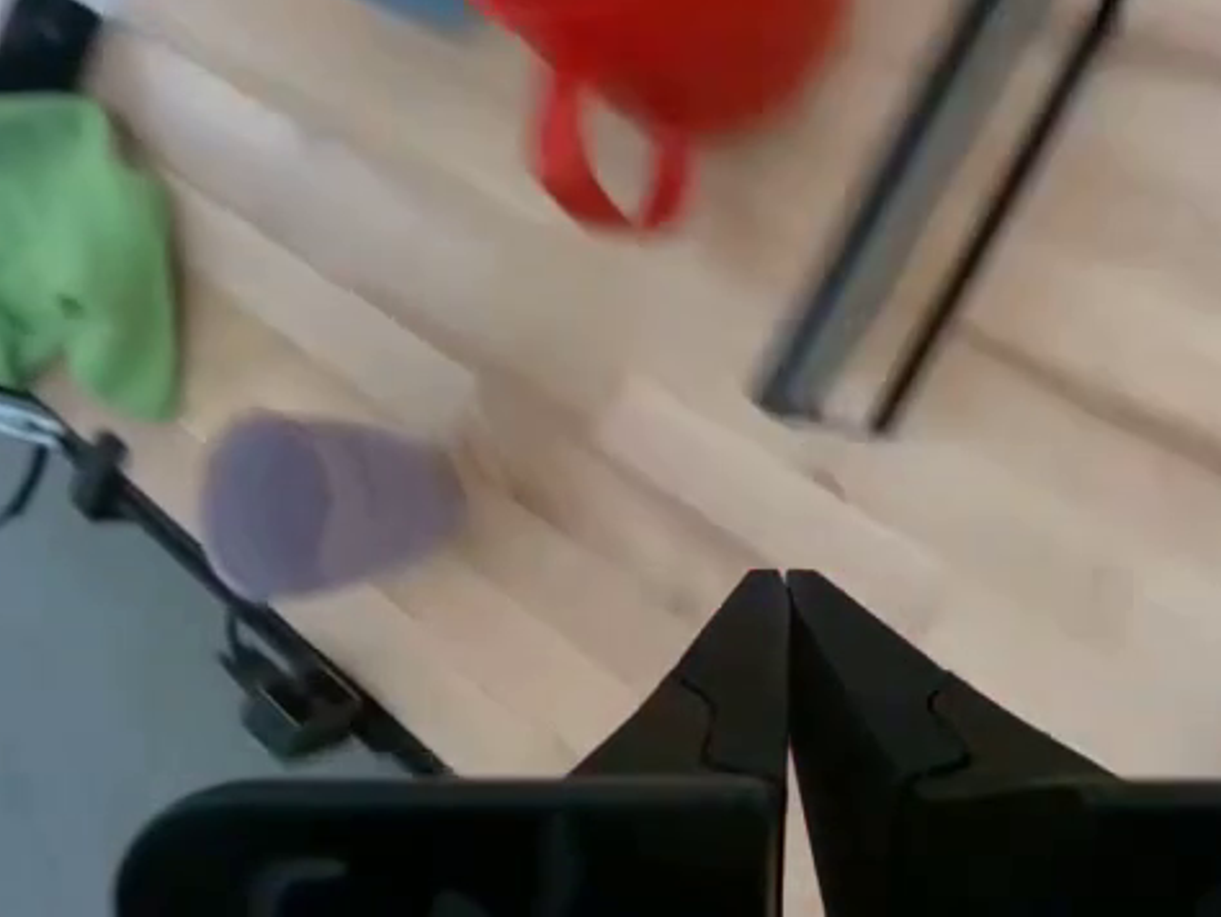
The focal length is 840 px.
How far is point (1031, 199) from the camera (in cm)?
35.4
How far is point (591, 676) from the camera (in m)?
0.426
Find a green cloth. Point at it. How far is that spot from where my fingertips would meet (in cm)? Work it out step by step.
Where the fingertips would meet: pixel (797, 603), depth ≈ 10.9 cm
Green cloth: pixel (55, 276), depth ≈ 50.0 cm
Ahead = object depth - fingertip depth = 50.0 - 10.9 = 39.1 cm
Right of the fingertips ≈ -41.1 cm
Down from the fingertips ≈ -13.0 cm
Total distance = sqrt(ahead^2 + right^2 + down^2) = sqrt(39.1^2 + (-41.1)^2 + (-13.0)^2) = 58.2 cm
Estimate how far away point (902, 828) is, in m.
0.061
